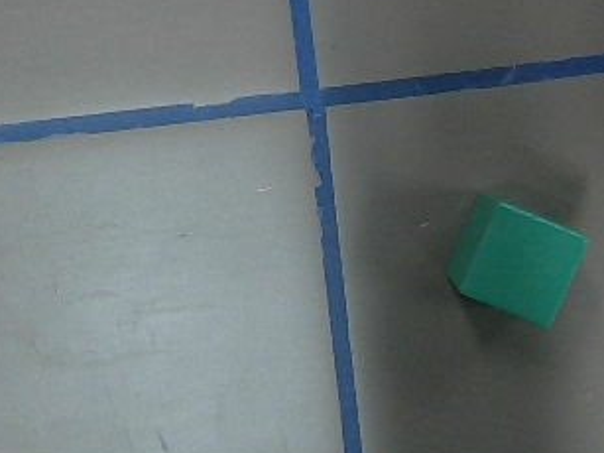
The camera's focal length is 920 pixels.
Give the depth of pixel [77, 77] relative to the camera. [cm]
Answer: 47.8cm
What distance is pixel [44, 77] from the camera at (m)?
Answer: 0.479m
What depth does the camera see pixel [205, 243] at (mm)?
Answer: 494mm
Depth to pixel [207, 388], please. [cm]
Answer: 50.8cm
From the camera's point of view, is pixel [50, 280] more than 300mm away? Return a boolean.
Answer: True
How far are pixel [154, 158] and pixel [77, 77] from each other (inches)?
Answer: 2.2in
